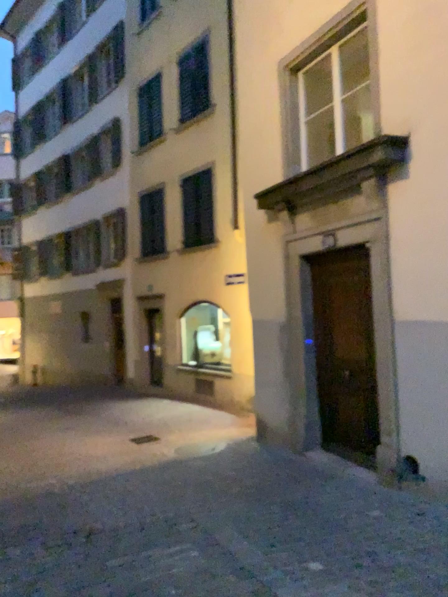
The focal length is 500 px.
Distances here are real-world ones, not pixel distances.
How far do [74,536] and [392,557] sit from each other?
230 centimetres

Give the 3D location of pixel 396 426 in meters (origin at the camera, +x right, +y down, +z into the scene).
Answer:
(1.57, 1.22, 4.54)

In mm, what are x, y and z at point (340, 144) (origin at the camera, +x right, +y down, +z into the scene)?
(1169, -1465, 4973)

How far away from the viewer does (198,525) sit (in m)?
3.88

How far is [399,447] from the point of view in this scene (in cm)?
450

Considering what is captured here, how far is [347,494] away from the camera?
4320 millimetres

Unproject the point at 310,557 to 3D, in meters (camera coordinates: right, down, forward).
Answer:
(0.56, 1.70, 3.21)

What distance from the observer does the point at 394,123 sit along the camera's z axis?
449 centimetres

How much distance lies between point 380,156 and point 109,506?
12.8 ft

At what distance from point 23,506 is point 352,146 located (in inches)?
181

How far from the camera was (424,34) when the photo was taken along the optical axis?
4.13 m

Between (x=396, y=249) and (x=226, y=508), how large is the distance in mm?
2678

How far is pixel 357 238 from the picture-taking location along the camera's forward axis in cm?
496

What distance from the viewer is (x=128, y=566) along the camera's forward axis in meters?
3.26

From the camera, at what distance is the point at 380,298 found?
4.69 m

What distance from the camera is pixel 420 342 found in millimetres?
4238
